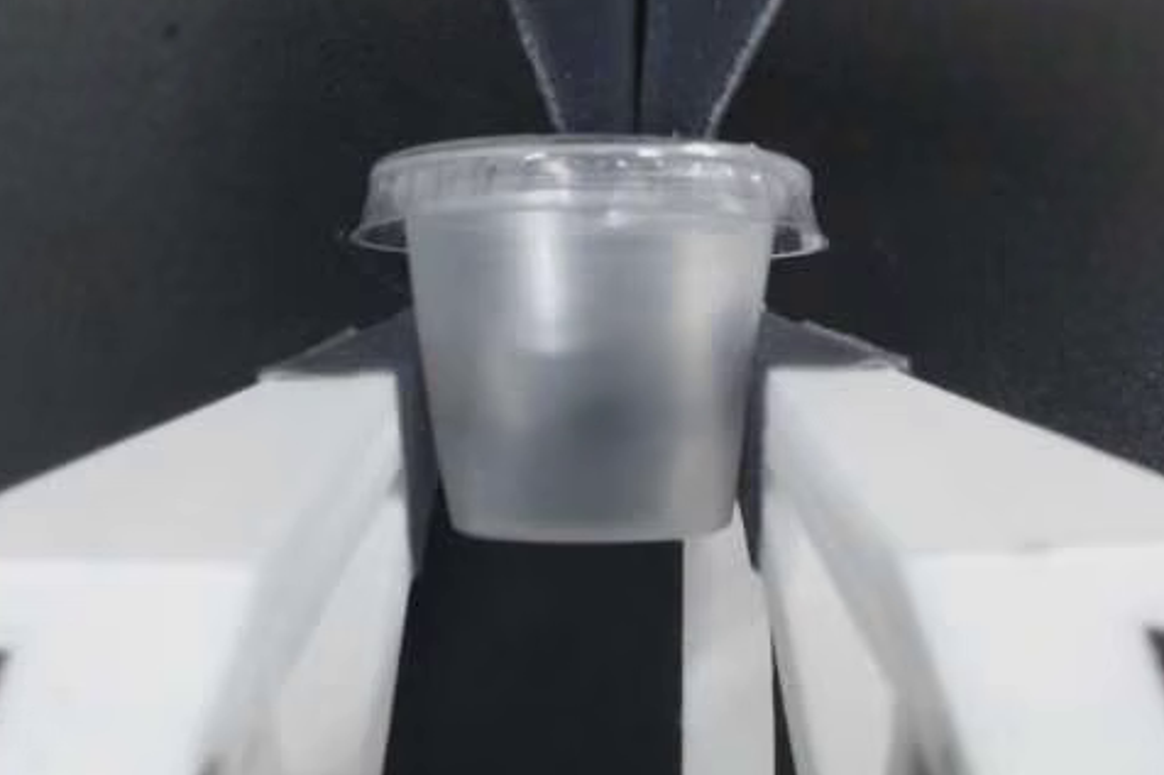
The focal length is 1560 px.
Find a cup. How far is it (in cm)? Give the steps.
Position in the image: (585, 267)
Edges: (589, 138), (589, 541)
Size in the image = 541 - 138 = 403 px
Real size ≈ 2.8 cm
Distance from the camera = focal length · real size / size in the image = 1560 · 2.8 / 403 = 10.8 cm
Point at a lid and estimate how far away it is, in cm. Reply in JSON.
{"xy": [698, 177], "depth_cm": 10.7}
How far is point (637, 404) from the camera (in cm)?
10.9
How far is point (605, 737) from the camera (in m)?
0.151
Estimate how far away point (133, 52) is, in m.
0.185
